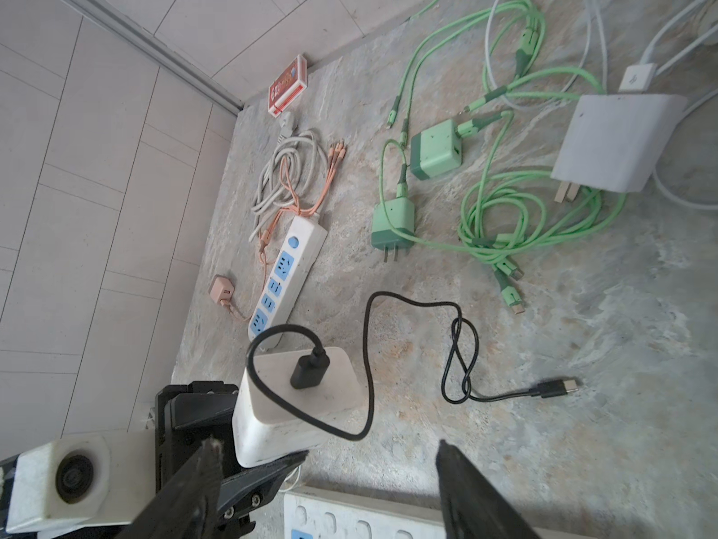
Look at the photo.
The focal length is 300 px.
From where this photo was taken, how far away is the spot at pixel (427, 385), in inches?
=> Roughly 11.5in.
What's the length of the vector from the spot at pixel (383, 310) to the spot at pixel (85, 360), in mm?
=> Looks like 668mm.
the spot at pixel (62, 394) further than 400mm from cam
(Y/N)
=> Y
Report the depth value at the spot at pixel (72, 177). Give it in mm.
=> It's 547mm away.
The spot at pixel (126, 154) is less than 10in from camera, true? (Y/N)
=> N
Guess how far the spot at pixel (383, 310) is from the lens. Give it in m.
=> I'd estimate 0.343m.
